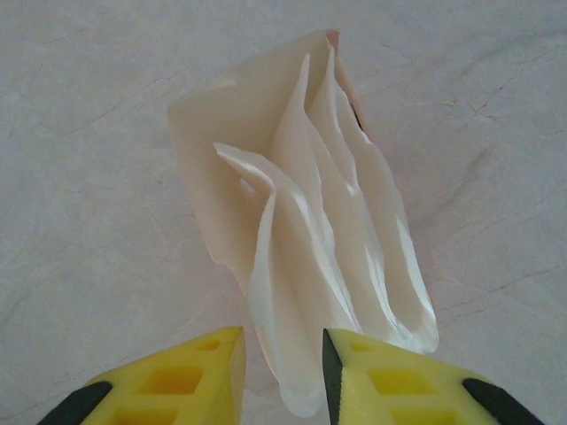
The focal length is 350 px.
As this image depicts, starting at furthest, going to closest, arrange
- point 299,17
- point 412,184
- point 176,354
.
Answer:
point 299,17
point 412,184
point 176,354

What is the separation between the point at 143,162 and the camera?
0.701 feet

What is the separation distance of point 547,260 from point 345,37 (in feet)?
0.552

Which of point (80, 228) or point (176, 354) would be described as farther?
point (80, 228)

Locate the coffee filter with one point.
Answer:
(301,221)

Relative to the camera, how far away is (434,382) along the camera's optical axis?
6.3 cm

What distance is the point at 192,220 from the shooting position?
0.672 feet

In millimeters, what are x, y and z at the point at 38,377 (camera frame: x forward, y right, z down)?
(202, -141, 96)

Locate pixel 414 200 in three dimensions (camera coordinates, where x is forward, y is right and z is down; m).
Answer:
(0.193, 0.075, -0.007)

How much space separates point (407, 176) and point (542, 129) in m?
0.078

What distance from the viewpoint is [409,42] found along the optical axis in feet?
0.674

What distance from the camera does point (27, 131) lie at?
0.226 m

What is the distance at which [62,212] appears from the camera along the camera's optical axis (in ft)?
0.705

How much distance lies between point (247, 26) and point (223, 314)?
0.177 m

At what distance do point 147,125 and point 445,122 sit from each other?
178 millimetres

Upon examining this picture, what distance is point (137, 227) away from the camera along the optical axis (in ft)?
0.684

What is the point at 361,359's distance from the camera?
0.072 m

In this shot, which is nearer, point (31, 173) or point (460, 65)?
point (460, 65)
